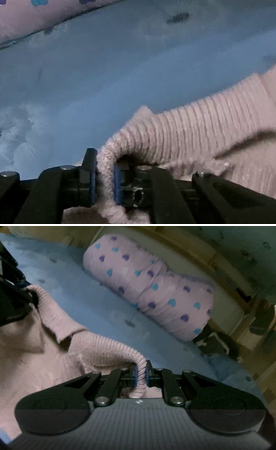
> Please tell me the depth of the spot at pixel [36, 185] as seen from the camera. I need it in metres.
0.085m.
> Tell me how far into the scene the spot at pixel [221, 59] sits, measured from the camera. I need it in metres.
0.289m.
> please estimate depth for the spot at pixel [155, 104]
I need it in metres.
0.265m.
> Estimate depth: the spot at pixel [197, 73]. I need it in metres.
0.284m.
